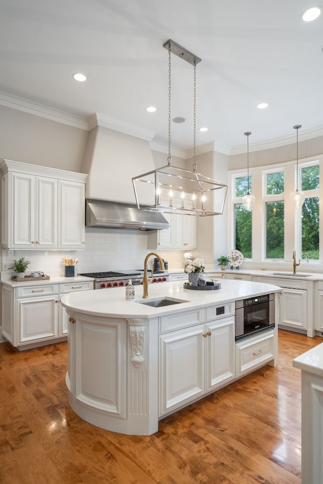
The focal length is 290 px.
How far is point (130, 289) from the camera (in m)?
2.60
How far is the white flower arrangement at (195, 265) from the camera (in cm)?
325.0
